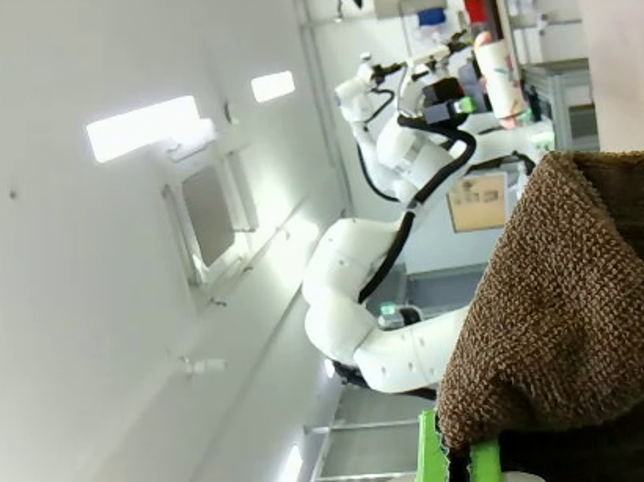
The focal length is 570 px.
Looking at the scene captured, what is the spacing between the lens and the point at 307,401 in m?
3.994

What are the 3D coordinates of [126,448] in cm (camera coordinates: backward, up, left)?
(-217.2, -84.5, 81.7)

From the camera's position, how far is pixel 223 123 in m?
3.598

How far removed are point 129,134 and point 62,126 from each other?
1.570 feet

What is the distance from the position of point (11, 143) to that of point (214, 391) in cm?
165.3

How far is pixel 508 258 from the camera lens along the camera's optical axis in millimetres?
118

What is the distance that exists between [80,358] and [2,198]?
68.2 cm

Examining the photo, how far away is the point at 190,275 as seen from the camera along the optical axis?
294.9cm

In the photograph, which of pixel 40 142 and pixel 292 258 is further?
pixel 292 258

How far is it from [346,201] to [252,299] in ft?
7.941

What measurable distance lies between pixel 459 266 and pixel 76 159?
410.3cm

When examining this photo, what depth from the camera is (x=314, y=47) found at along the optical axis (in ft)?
18.100

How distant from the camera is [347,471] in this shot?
373.6 cm

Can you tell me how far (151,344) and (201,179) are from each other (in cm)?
109.1

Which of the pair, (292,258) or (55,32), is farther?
(292,258)

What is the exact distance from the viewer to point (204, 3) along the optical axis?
11.762 feet

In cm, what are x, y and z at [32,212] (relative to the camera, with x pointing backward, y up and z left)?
(-194.4, 11.7, 107.4)

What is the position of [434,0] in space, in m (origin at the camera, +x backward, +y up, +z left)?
(-5.176, 2.347, -1.066)

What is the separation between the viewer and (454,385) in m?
0.118

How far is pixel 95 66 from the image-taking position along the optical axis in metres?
2.409

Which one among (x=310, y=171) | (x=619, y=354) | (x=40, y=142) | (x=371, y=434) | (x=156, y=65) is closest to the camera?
(x=619, y=354)

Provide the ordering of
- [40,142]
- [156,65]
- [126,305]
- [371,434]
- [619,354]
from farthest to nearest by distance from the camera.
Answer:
[371,434] → [156,65] → [126,305] → [40,142] → [619,354]

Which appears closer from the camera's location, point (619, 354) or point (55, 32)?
point (619, 354)
